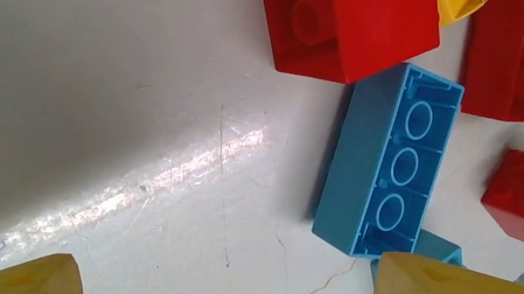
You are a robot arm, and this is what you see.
Is the blue lego at (399, 119) rightward of where the gripper currently is?

yes

How far ahead of the fingertips, along the gripper's axis, is the small blue brick at (433, 246)? Answer in centimeters.

7

Left or right: which way must the jaws travel to line up with the small blue brick at (433, 246)?

right

